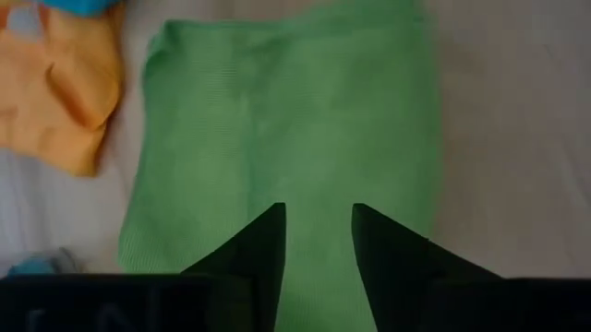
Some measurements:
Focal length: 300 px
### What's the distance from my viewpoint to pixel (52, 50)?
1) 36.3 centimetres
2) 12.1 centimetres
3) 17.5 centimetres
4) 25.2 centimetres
4) 25.2 centimetres

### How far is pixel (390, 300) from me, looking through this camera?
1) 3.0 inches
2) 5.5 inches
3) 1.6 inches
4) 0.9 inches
1) 3.0 inches

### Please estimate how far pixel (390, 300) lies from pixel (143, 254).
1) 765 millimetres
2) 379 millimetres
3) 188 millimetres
3) 188 millimetres

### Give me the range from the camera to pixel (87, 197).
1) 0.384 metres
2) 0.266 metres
2) 0.266 metres

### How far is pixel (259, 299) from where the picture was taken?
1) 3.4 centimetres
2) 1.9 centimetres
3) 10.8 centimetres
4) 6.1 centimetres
4) 6.1 centimetres

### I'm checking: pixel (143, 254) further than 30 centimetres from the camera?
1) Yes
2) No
2) No

